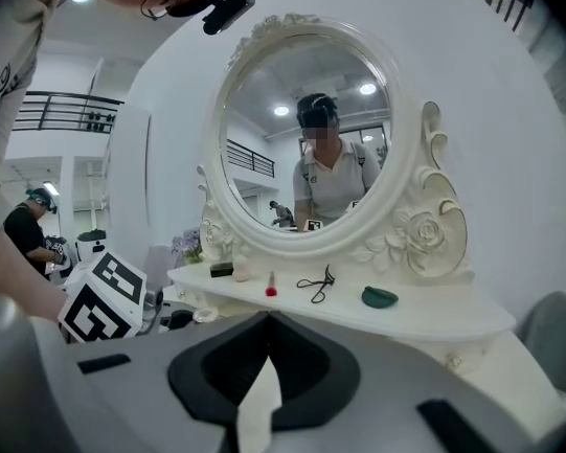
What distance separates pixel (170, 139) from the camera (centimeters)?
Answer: Roughly 63 cm.
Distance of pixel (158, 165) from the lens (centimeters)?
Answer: Roughly 72 cm.
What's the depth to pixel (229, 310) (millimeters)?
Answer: Roughly 353 mm.
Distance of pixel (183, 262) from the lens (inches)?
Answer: Roughly 22 in.
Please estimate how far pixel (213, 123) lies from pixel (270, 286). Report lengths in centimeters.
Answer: Roughly 50 cm.
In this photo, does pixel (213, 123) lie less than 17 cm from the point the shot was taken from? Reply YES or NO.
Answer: NO.
